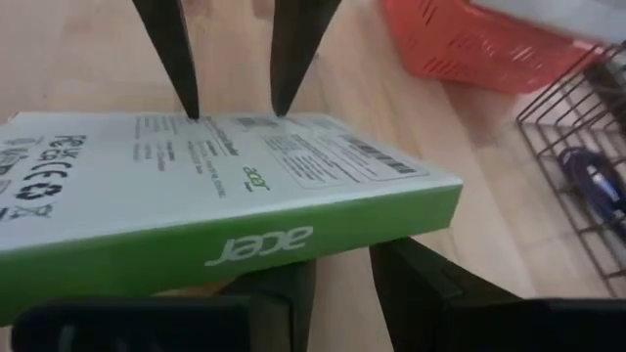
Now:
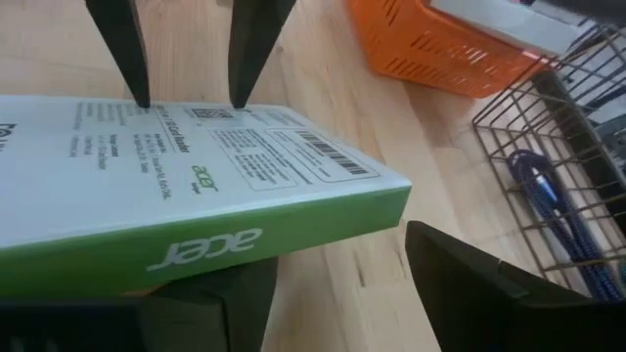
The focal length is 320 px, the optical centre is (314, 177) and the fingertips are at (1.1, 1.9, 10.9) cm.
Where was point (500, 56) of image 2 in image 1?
[546, 49]
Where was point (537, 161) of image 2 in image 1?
[593, 159]
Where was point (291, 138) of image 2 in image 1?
[336, 141]
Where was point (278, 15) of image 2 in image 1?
[319, 23]
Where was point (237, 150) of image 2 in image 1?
[283, 153]
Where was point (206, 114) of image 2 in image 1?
[252, 122]
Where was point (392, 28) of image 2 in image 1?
[429, 28]
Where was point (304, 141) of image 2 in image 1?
[348, 144]
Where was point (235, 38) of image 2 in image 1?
[276, 48]
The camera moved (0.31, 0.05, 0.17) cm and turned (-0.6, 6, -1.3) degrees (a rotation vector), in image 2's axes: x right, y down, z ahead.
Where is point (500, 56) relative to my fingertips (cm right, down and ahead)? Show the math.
Same point in image 1: (546, 49)
Lens distortion: small
Without the rotation = (546, 49) rotated by (0.6, -6, 1.3) degrees = (502, 58)
Disparity in x = 502 - 500 = 2 px, too small to triangulate
Estimated depth ≈ 20.4 cm
Right of the camera ≈ 12.0 cm
Down from the camera ≈ -7.9 cm
From the fingertips = (right, down, depth) - fingertips = (12.0, -7.9, 20.4) - (1.1, 1.9, 10.9) = (10.9, -9.8, 9.5) cm
Would the fingertips close on that exact spot? no
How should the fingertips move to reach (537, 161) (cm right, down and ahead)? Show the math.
Same point in image 1: (593, 159)
Lens distortion: small
Without the rotation = (593, 159) rotated by (0.6, -6, 1.3) degrees = (539, 163)
Disparity in x = 539 - 537 = 2 px, too small to triangulate
Estimated depth ≈ 23.3 cm
Right of the camera ≈ 16.4 cm
Down from the camera ≈ -1.2 cm
From the fingertips = (right, down, depth) - fingertips = (16.4, -1.2, 23.3) - (1.1, 1.9, 10.9) = (15.3, -3.1, 12.4) cm
Would the fingertips close on that exact spot? no
